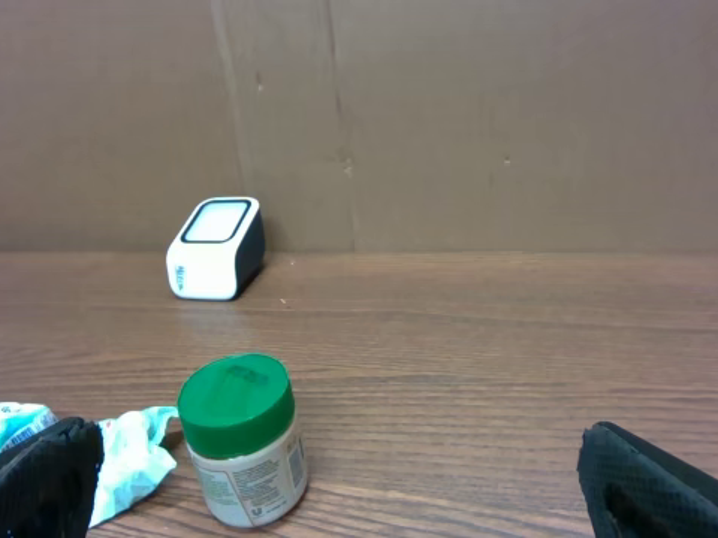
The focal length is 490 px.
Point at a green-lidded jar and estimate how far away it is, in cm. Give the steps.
Position in the image: (237, 398)
Endpoints: (190, 451), (298, 430)
Span in pixels = sqrt((298 - 190)^2 + (451 - 430)^2) = 110 px
Physical span: about 6.1 cm
Distance = focal length * physical span / span in pixels = 490 * 6.1 / 110 = 27.2 cm
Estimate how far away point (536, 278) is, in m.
0.539
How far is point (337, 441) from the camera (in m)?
0.349
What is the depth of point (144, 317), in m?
0.549
